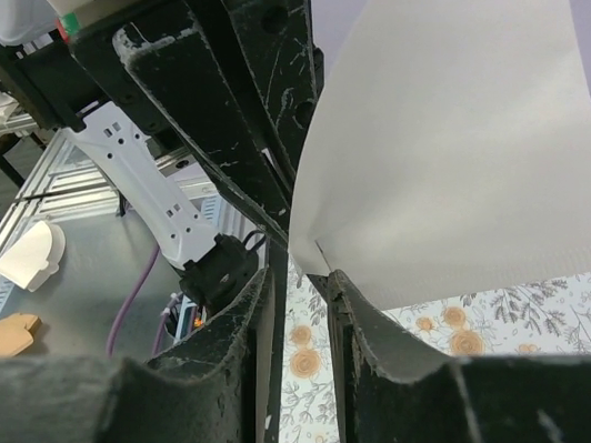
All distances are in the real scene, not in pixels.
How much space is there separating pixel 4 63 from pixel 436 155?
14.97 inches

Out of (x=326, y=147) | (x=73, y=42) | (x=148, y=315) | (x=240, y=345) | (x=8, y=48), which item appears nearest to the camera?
(x=240, y=345)

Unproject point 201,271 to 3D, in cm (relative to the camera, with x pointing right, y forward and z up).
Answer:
(-11.1, 52.0, -6.0)

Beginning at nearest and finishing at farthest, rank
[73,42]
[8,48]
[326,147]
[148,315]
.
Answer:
[73,42] < [326,147] < [8,48] < [148,315]

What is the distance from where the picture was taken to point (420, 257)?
15.5 cm

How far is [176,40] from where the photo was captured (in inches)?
4.31

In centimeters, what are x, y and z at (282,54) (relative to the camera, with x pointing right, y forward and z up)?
(-0.4, 12.4, 4.7)

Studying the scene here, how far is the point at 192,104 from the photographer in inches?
4.88

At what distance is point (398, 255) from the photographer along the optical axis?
15.6cm

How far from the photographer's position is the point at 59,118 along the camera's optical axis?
403mm

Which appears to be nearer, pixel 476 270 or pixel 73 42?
pixel 73 42

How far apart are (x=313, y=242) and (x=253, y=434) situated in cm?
8.2

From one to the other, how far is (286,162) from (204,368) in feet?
0.30

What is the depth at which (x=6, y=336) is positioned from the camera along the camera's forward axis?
0.68m

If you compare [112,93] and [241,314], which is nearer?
[241,314]

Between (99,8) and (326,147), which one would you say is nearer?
(99,8)

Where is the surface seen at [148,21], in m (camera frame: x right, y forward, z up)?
(-0.037, 0.110, 0.050)

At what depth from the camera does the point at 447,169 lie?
0.14 m

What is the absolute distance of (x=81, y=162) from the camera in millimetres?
1020

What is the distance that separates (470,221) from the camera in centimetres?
14.8

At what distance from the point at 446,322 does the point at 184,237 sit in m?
0.34

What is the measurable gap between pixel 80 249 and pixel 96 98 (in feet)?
1.55

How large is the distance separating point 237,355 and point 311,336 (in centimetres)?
51.8
